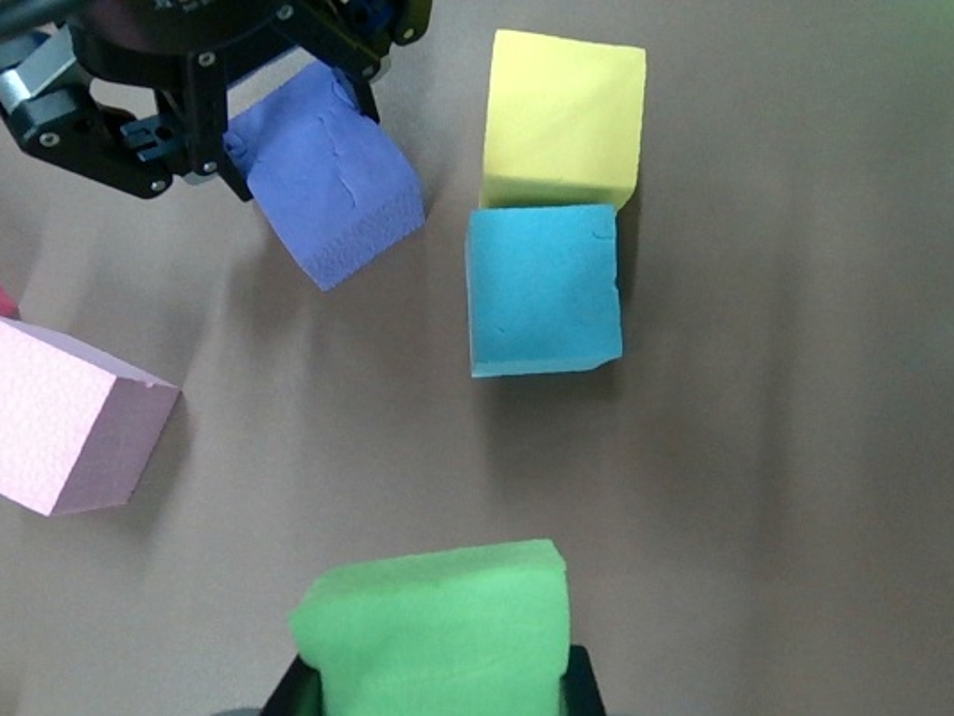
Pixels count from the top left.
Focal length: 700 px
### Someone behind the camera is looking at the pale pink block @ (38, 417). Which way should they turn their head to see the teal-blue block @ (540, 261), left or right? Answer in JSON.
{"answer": "right"}

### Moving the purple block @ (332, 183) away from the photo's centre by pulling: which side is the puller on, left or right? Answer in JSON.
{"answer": "left"}

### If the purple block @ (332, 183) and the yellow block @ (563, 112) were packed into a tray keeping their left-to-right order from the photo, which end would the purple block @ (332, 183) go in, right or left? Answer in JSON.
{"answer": "left"}

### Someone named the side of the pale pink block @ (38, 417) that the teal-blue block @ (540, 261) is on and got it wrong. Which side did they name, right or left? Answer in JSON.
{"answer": "left"}

